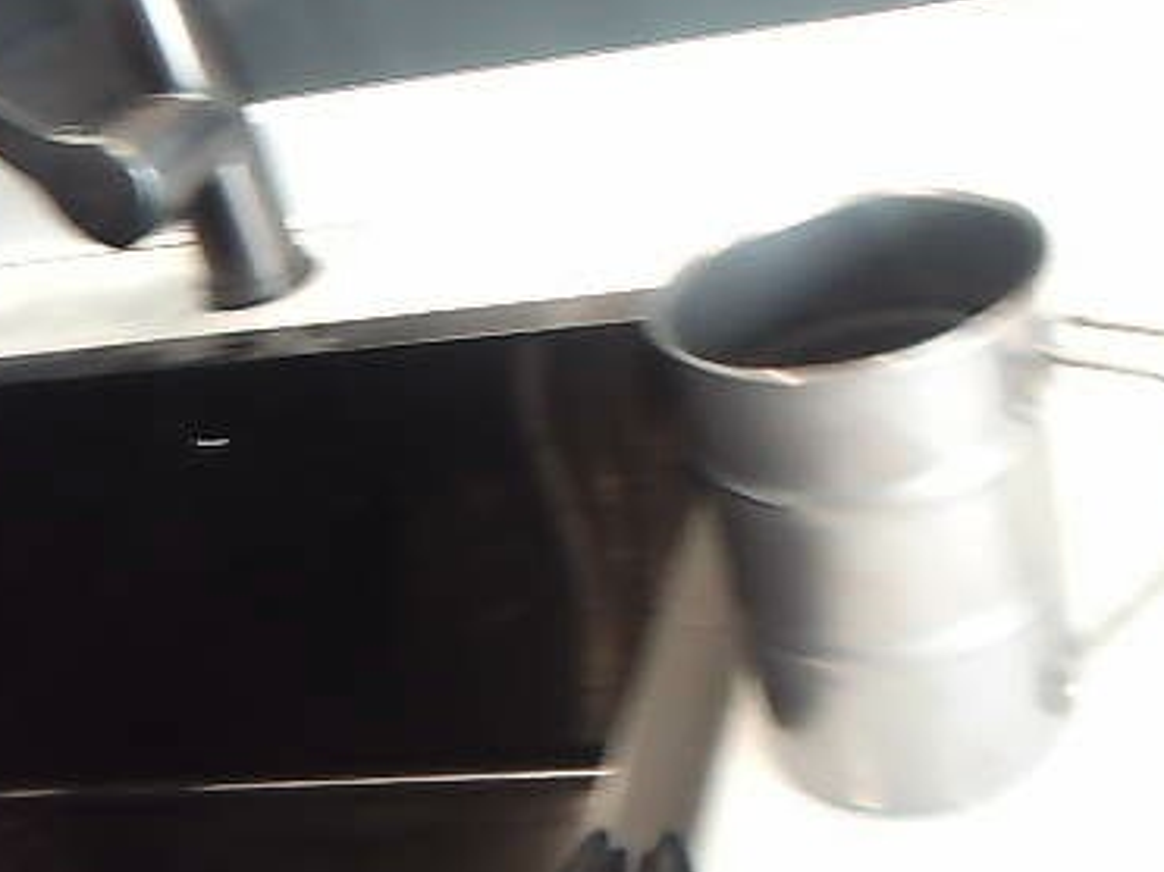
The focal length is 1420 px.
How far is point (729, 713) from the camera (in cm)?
31.8
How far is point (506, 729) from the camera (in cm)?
58.7
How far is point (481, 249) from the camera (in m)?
0.585
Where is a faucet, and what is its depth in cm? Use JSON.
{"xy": [180, 155], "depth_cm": 52.5}
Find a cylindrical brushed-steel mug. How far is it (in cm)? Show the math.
Position in the image: (886, 650)
Edges: (876, 196), (1049, 740)
Span in the image = √((1049 − 876)² + (740 − 196)²) = 571 px
Actual span ≈ 11.4 cm
Depth = focal length × actual span ÷ span in the image = 1420 × 11.4 ÷ 571 = 28.4 cm
